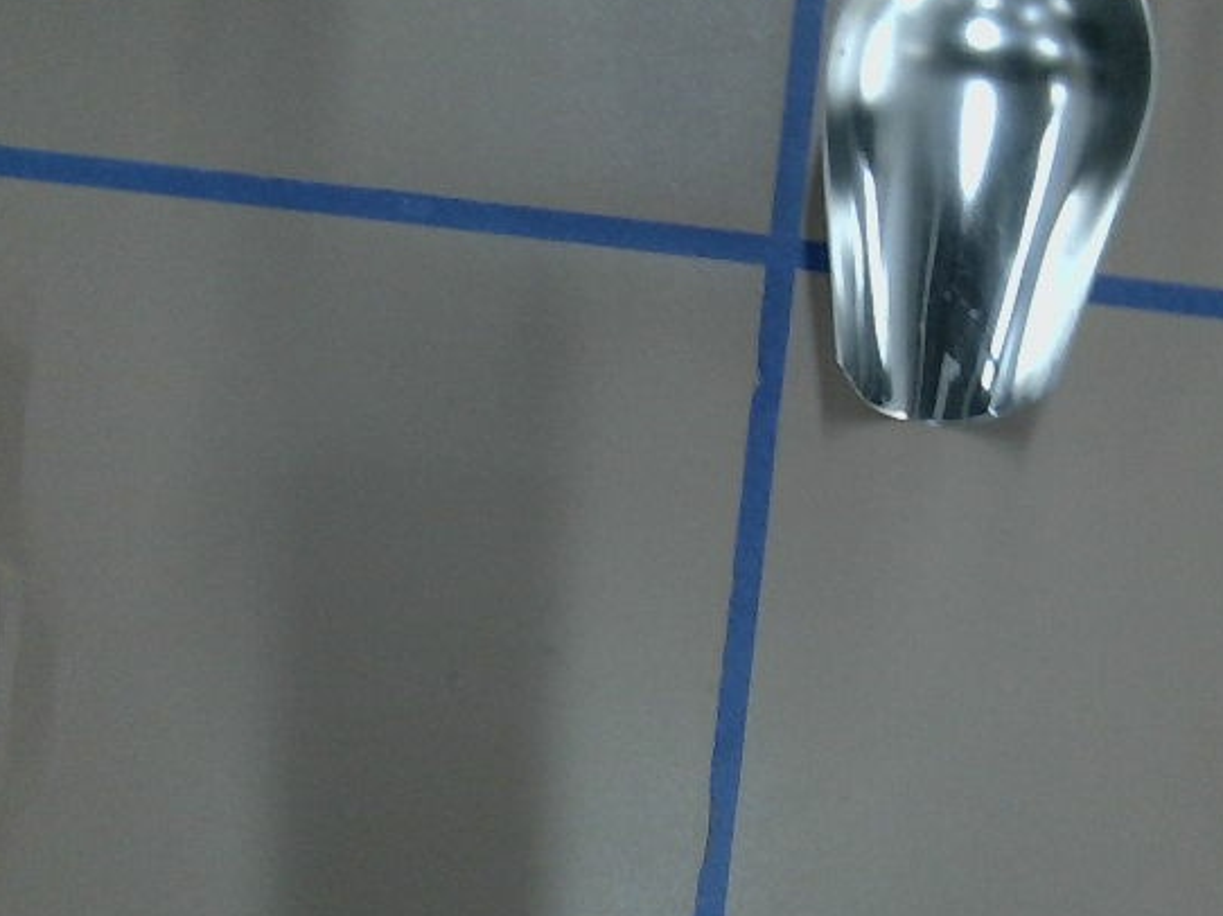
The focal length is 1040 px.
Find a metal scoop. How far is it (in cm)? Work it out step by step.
Location: (989, 89)
Endpoints: (826, 195), (1122, 195)
Size in pixels = 1122 - 826 = 296 px
Physical size ≈ 8.8 cm
Depth = focal length * physical size / size in pixels = 1040 * 8.8 / 296 = 30.9 cm
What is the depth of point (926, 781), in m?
0.35
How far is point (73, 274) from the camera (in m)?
0.34
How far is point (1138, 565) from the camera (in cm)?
34.9
